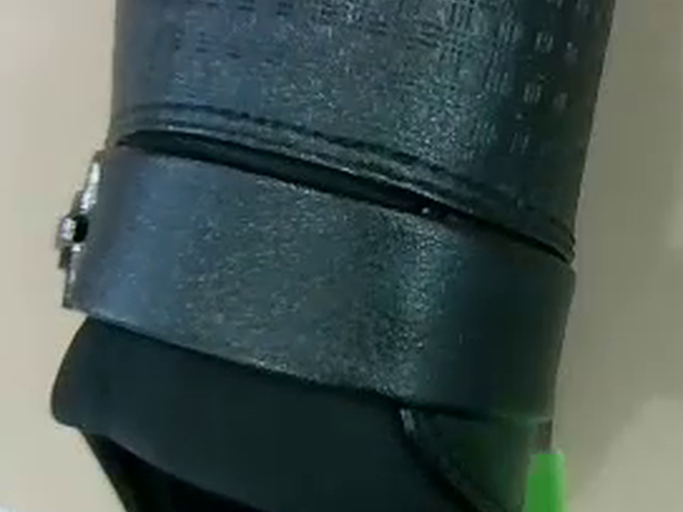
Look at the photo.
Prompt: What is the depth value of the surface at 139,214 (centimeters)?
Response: Around 10.5 centimeters

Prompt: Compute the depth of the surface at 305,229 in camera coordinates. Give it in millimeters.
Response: Around 98 millimeters

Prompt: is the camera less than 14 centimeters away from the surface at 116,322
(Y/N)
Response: Y

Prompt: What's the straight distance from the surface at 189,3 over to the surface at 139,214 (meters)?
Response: Around 0.025 meters

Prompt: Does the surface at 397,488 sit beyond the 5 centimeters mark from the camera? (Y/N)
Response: Y

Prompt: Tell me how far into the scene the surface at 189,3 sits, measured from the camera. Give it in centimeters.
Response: Around 10.5 centimeters

